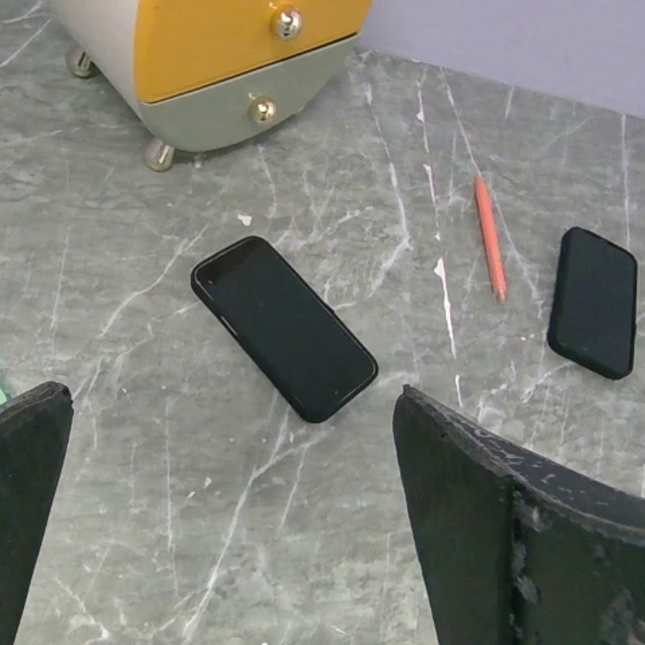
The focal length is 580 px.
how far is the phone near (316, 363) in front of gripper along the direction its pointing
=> Roughly 0.169 m.
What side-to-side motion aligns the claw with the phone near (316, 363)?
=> From here, 0.050 m to the right.
